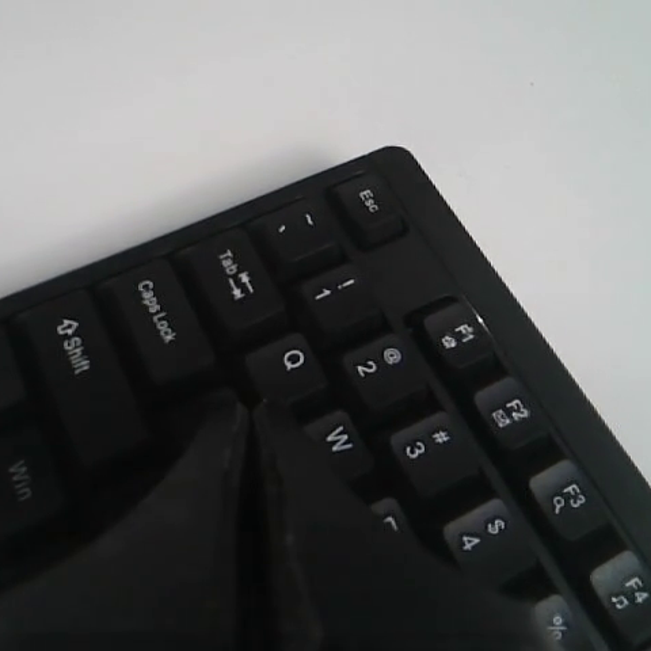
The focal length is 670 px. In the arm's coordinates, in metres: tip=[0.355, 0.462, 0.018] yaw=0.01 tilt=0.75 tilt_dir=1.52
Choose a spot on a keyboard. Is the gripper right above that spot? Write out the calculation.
Keyboard: pixel (337, 297)
Spot straight below the gripper: (236, 503)
Gap right in the image ≈ 0.020 m
Gap up in the image ≈ 0.043 m
Image right, in the arm's axes = (cos(yaw), sin(yaw)) = (cos(0.01), sin(0.01)) = (1.000, 0.010)
Image up, in the arm's axes = (-sin(yaw), cos(yaw)) = (-0.010, 1.000)
Move = gap right · image right + gap up · image up = 0.020 · (1.000, 0.010) + 0.043 · (-0.010, 1.000) = (0.020, 0.043) m
Target = tip + move = (0.355, 0.462) + (0.020, 0.043) = (0.375, 0.505) m
Length of the move = √(0.020² + 0.043²) = 0.047 m
Lined up (within 0.02 m)? 0.047 ≥ 0.02, so no
